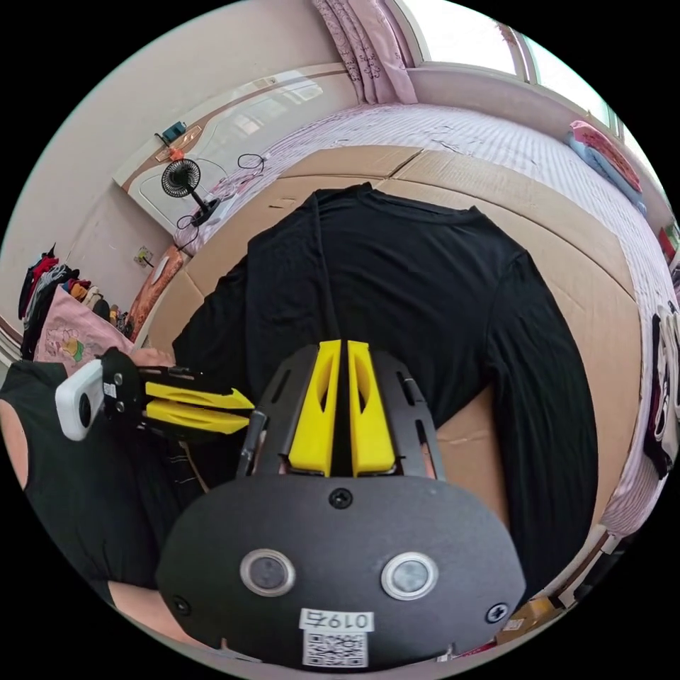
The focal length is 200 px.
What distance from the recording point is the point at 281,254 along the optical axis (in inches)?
17.19

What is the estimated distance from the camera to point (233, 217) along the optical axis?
2.318 feet

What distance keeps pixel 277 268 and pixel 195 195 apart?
1.09 metres

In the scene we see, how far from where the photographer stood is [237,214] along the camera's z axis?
703 mm

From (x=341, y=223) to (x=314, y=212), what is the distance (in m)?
0.11

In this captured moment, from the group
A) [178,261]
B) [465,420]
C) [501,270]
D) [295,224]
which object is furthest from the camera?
[178,261]

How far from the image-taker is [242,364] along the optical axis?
351 millimetres

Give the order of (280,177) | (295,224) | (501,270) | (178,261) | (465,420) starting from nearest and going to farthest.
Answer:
(465,420) → (501,270) → (295,224) → (280,177) → (178,261)

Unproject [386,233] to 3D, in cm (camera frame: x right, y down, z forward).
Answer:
(9.4, -23.3, 37.1)

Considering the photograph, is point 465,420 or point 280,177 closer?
point 465,420

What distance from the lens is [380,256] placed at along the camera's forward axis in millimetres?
351

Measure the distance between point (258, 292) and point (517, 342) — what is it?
486mm

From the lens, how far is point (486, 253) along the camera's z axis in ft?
0.95

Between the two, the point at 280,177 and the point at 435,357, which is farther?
the point at 280,177

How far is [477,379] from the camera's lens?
8.90 inches

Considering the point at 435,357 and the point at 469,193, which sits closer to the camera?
the point at 435,357

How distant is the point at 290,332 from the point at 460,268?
0.32m

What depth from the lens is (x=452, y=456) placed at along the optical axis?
20.9cm

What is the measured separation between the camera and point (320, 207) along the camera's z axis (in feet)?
1.58

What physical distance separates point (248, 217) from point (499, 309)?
85.8cm

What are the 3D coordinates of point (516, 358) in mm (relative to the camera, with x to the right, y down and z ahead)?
(249, 19, 218)

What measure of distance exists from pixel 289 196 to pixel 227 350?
1.987ft

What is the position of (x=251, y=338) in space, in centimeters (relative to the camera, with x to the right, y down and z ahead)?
(-17.3, -1.4, 35.8)
